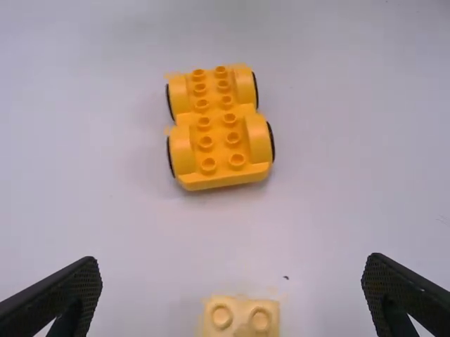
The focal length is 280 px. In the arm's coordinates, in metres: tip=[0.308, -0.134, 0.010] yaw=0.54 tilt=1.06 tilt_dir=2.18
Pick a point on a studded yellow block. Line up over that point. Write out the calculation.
Studded yellow block: at (221, 140)
Where the gripper would land: (245, 297)
Gap right in the picture ~ -0.009 m
Gap up in the picture ~ 0.084 m
Picture right, in the arm's axes = (cos(yaw), sin(yaw)) = (cos(0.54), sin(0.54)) = (0.858, 0.514)
Picture up, in the arm's axes = (-sin(yaw), cos(yaw)) = (-0.514, 0.858)
Move = gap right * picture right + gap up * picture up = -0.009 * (0.858, 0.514) + 0.084 * (-0.514, 0.858) = (-0.051, 0.067) m
New position = tip + move = (0.308, -0.134) + (-0.051, 0.067) = (0.257, -0.067) m
Length of the move = sqrt((-0.051)**2 + 0.067**2) = 0.084 m
Already lined up (within 0.02 m)? 0.084 >= 0.02, so no
